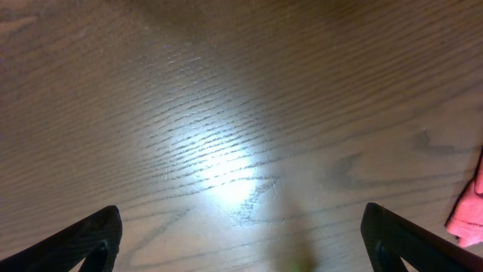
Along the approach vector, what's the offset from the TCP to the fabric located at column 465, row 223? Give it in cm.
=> around 11.2 centimetres
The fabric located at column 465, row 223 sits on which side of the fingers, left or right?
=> right
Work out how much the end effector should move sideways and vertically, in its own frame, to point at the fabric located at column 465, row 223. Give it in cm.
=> 22.3 centimetres right / 10.8 centimetres down
